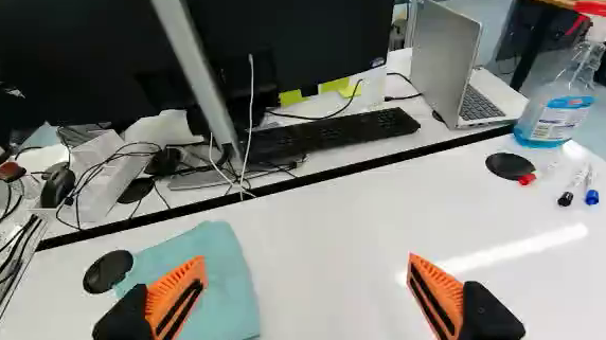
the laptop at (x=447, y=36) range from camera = 22.0 inches
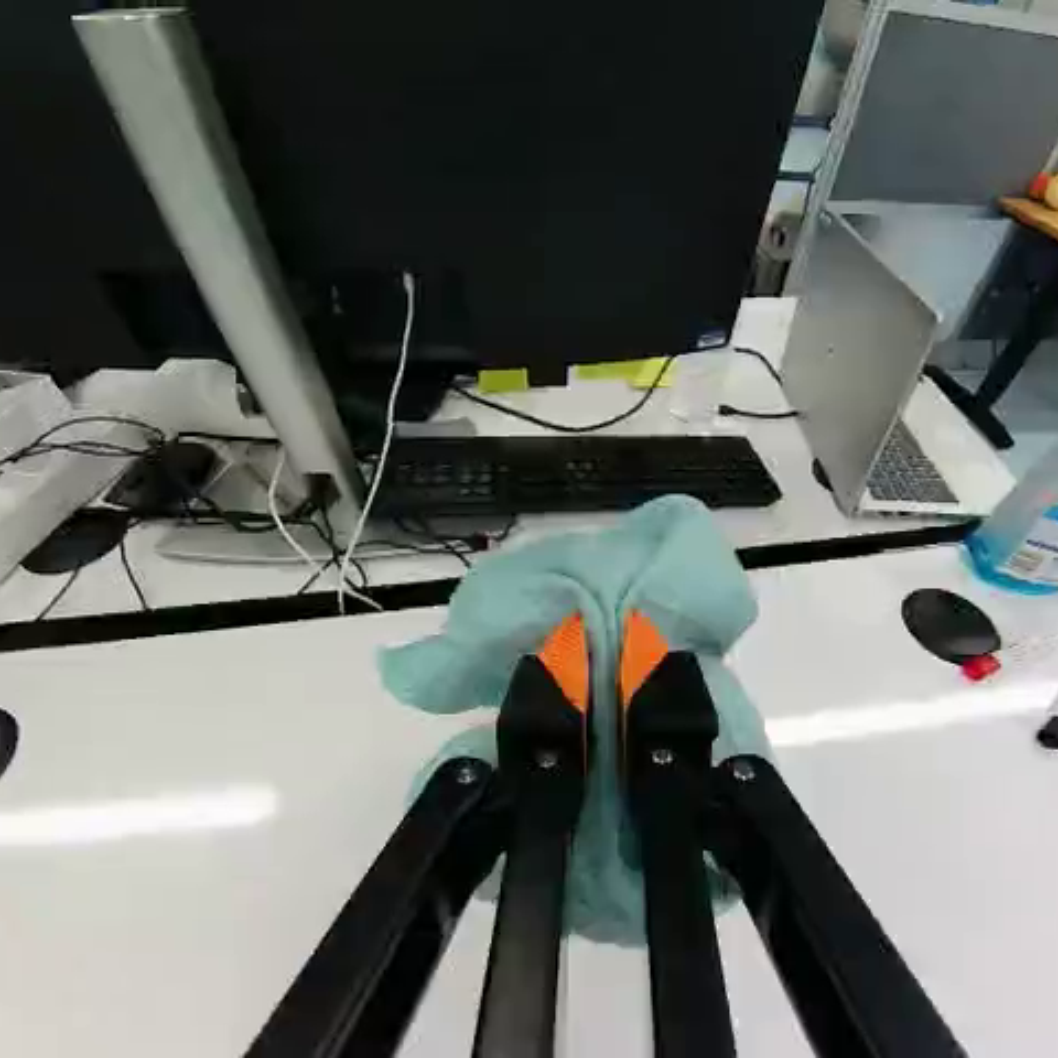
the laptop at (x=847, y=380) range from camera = 22.6 inches
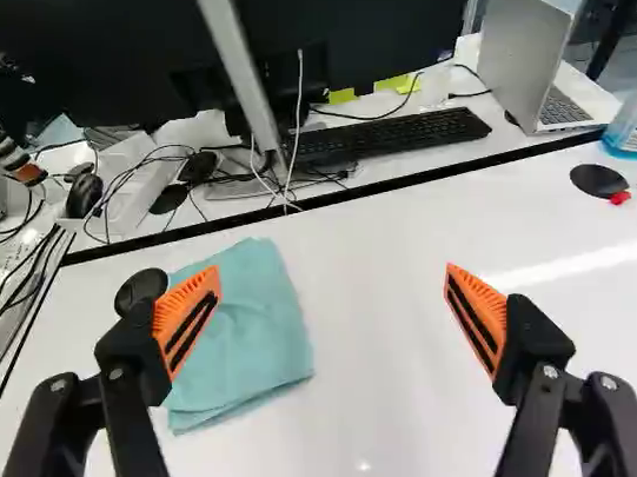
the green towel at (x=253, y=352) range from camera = 14.3 inches
